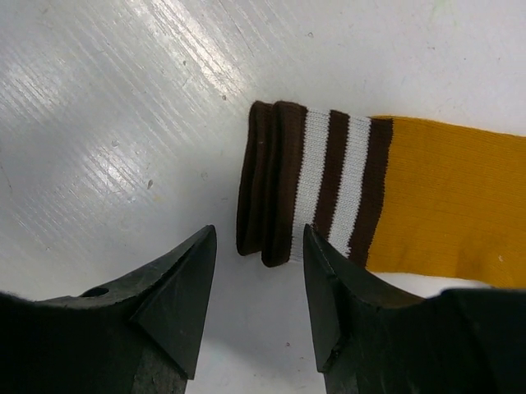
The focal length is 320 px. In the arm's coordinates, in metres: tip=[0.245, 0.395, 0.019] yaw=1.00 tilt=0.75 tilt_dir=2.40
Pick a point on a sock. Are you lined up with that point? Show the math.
Sock: at (415, 196)
Where the gripper would land, going straight down: (257, 234)
Gap right in the image ≈ 0.082 m
Gap up in the image ≈ 0.016 m
Image right, in the arm's axes = (cos(yaw), sin(yaw)) = (cos(1.00), sin(1.00)) = (0.540, 0.841)
Image up, in the arm's axes = (-sin(yaw), cos(yaw)) = (-0.841, 0.540)
Move = gap right * image right + gap up * image up = 0.082 * (0.540, 0.841) + 0.016 * (-0.841, 0.540) = (0.031, 0.078) m
Target = tip + move = (0.245, 0.395) + (0.031, 0.078) = (0.276, 0.473) m
Distance to move = sqrt(0.031^2 + 0.078^2) = 0.084 m
Lined up (within 0.02 m)? 0.084 >= 0.02, so no
